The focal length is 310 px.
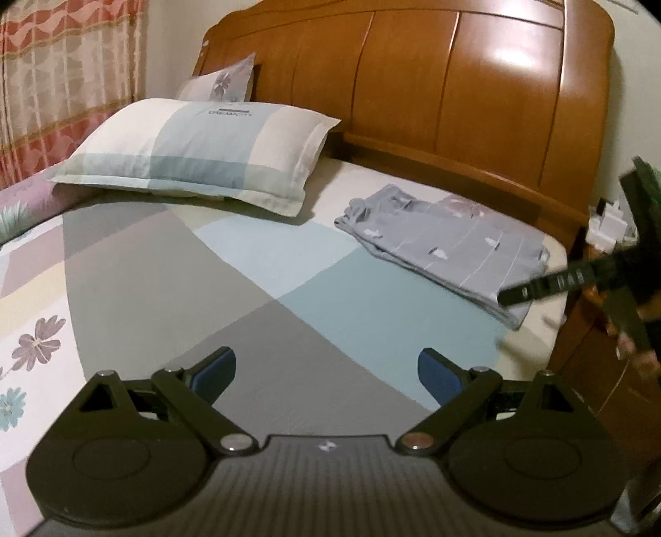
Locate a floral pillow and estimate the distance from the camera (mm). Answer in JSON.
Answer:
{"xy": [223, 81], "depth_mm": 943}

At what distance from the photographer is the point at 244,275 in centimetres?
38.9

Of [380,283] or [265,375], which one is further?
[380,283]

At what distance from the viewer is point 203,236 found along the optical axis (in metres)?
0.470

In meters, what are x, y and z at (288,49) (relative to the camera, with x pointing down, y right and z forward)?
(-0.770, -0.134, 0.823)

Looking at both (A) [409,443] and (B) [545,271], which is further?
(B) [545,271]

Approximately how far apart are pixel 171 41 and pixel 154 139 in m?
2.087

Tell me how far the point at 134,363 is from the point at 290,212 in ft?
1.123

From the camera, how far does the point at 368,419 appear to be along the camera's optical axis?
0.759ft

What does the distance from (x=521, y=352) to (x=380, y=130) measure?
24.89 inches

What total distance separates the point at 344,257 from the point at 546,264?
32.1cm

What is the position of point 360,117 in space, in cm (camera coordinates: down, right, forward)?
(-42.8, 8.6, 73.9)

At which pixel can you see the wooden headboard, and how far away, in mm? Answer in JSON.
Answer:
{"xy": [413, 83], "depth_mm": 604}

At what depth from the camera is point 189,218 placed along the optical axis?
0.523m

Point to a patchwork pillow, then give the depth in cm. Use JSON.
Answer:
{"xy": [194, 149], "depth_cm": 52.4}

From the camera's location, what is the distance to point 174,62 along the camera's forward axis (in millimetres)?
1712

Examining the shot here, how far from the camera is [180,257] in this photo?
420 millimetres

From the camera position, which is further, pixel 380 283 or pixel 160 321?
pixel 380 283

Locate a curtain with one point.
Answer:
(62, 83)

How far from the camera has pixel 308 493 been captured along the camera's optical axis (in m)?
0.044

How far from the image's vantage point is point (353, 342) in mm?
304
